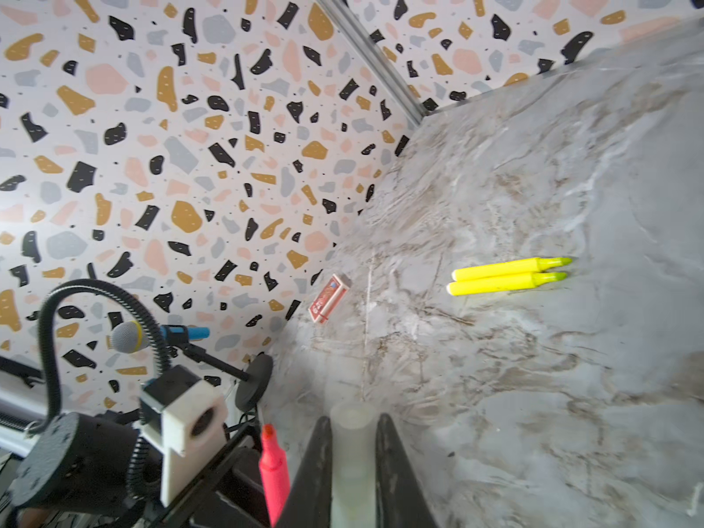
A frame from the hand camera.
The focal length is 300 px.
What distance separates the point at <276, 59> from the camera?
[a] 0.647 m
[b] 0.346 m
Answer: [a] 0.647 m
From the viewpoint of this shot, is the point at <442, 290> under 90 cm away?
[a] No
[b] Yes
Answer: [b] Yes
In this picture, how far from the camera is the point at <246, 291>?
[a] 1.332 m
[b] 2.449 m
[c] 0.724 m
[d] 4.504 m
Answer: [c] 0.724 m
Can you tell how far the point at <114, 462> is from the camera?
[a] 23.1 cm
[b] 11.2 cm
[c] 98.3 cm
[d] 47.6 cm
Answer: [a] 23.1 cm
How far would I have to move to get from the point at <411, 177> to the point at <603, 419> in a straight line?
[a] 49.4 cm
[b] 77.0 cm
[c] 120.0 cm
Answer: [a] 49.4 cm
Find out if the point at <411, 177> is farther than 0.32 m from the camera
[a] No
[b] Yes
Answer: [b] Yes
